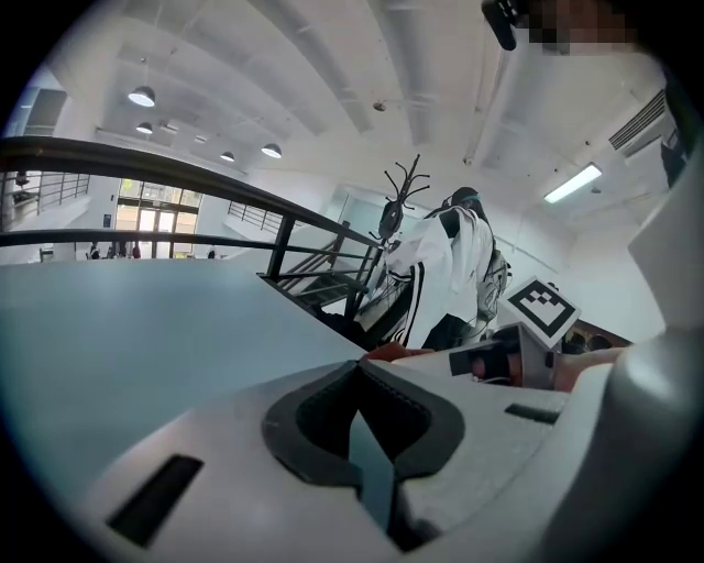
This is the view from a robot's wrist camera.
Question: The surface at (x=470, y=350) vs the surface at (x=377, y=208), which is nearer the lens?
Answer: the surface at (x=470, y=350)

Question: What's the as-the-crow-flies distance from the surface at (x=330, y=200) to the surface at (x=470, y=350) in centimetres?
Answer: about 446 cm

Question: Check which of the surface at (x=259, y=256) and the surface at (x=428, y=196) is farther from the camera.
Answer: the surface at (x=428, y=196)

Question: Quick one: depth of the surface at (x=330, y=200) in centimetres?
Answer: about 400 cm

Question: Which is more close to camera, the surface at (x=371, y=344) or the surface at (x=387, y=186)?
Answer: the surface at (x=371, y=344)

